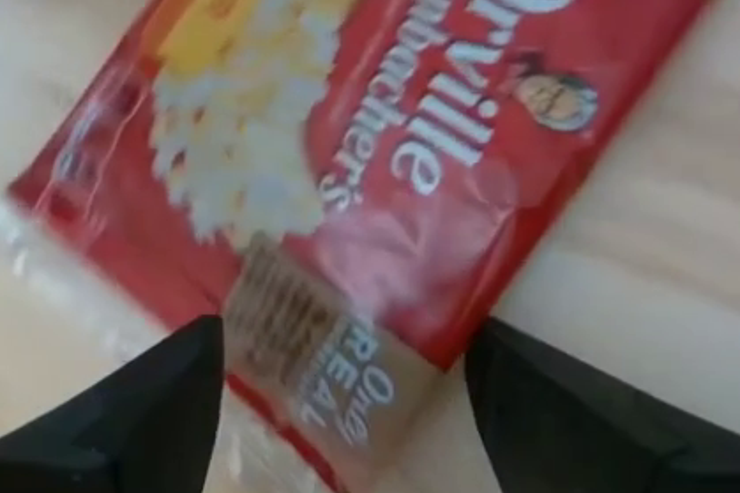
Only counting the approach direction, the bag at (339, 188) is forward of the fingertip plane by 1.3 cm.
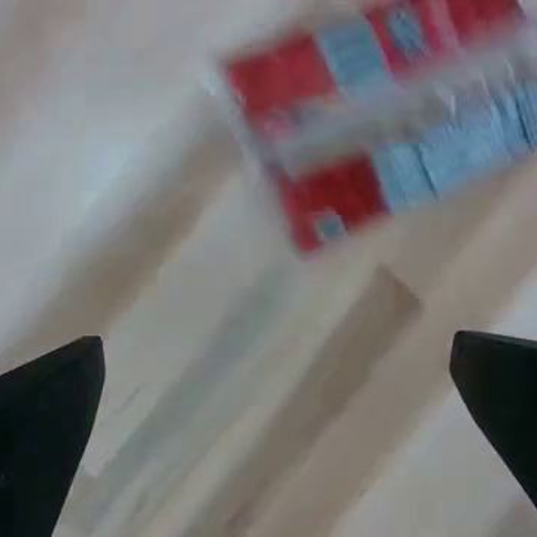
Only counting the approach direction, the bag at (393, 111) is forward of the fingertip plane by 18.5 cm.
